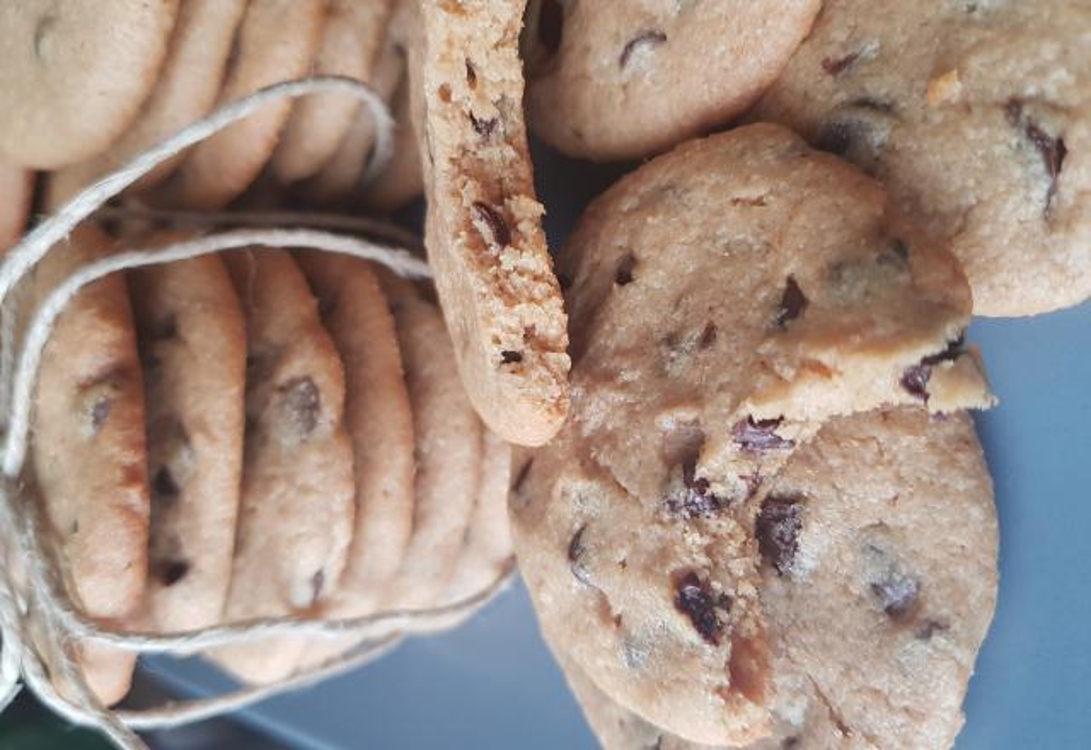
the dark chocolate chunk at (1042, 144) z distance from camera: 7 in
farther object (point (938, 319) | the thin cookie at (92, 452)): the thin cookie at (92, 452)
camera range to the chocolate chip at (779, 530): 8 in
